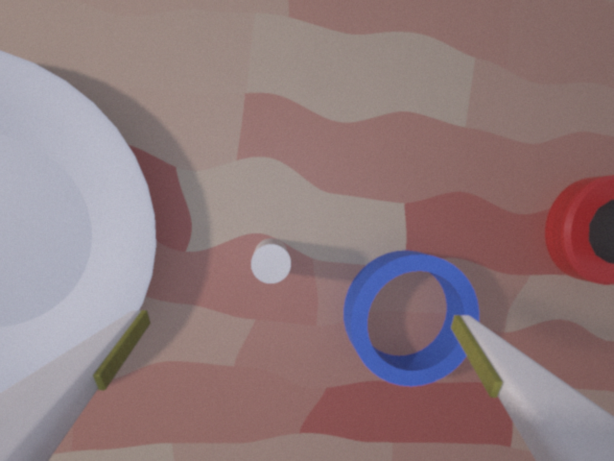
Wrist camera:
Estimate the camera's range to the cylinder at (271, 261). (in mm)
Along the camera's viewing axis, the cylinder at (271, 261) is 194 mm out.
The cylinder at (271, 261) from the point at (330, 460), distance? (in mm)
The 3D distance between the cylinder at (271, 261) and the point at (330, 460) comes to 185 mm.
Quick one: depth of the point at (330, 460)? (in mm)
In this image, the depth of the point at (330, 460) is roughly 251 mm.
